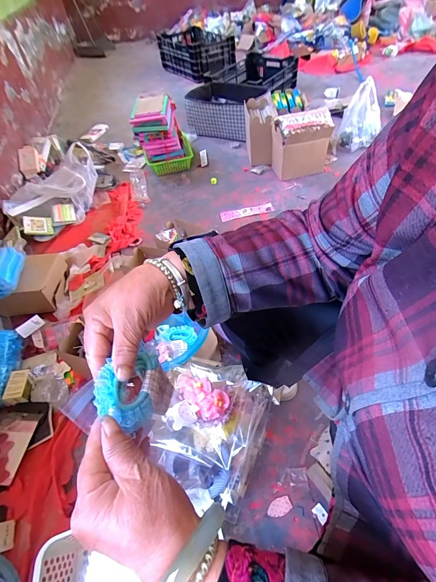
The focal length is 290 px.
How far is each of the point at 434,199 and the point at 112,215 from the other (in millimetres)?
1468

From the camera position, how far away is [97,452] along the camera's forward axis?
8.48 inches

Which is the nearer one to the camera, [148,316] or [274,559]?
[274,559]

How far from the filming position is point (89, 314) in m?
0.277

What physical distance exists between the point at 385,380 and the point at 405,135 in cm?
18.3

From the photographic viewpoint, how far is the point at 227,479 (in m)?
0.449

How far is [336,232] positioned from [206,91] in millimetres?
2099

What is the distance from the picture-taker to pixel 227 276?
0.310 m

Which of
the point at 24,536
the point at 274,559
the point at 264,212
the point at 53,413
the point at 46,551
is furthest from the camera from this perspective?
the point at 264,212

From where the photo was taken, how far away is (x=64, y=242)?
1344mm

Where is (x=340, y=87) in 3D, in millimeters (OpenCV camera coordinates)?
(913, -1467, 2154)

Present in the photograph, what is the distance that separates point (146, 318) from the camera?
0.273 meters

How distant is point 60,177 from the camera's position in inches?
56.41

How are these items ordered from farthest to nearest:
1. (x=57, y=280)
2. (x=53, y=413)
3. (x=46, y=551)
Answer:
(x=57, y=280) > (x=53, y=413) > (x=46, y=551)

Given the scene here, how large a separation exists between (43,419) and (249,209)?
106.3 centimetres

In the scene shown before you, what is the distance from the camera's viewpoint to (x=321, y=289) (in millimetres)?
350

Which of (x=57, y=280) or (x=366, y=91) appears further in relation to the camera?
(x=366, y=91)

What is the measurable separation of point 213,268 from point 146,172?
1534 millimetres

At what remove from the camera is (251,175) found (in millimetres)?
1512

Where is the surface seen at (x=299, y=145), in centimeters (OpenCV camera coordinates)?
(38.2, -65.6, 134.8)

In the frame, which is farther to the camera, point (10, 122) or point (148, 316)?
point (10, 122)

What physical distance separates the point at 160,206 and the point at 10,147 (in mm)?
900

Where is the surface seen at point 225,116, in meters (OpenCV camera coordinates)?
(0.059, -0.971, 1.706)
